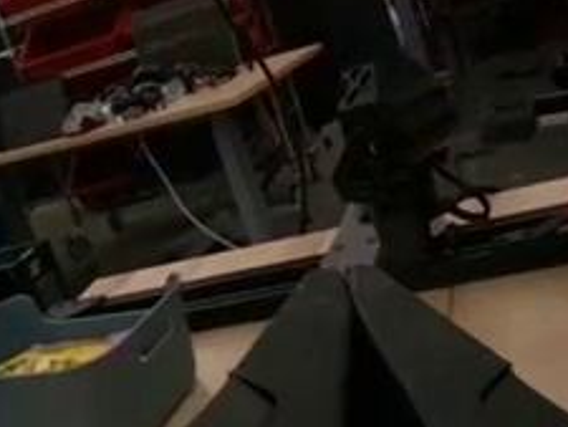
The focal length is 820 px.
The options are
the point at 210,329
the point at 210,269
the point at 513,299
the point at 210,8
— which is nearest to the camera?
the point at 513,299

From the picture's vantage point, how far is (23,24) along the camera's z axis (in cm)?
356.8

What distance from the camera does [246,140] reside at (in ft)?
9.764

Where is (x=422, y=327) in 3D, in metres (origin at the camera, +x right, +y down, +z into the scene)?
(0.014, 0.012, 0.086)

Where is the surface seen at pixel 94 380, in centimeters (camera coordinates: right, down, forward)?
(-12.3, 10.8, 53.3)

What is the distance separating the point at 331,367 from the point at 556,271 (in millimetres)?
572

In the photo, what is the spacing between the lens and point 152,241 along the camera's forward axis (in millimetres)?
3643

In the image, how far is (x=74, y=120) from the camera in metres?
2.796

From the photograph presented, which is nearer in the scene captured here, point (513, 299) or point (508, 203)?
point (513, 299)

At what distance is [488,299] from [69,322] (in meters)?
0.340

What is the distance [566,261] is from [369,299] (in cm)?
56.4

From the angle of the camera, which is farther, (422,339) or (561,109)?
(561,109)

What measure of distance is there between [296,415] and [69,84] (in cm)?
299.5

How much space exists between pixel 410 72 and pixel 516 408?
1.886 ft

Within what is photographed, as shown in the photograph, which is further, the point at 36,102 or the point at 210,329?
the point at 36,102

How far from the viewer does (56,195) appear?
144.16 inches

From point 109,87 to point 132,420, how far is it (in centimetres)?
255.4

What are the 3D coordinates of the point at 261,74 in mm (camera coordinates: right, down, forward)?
(-81, -483, 2819)

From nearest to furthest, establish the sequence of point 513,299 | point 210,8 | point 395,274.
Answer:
point 513,299, point 395,274, point 210,8

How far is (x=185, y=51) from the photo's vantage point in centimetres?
313.0

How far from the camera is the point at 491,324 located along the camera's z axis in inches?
22.57

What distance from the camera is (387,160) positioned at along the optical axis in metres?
0.622

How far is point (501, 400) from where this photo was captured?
0.230 feet
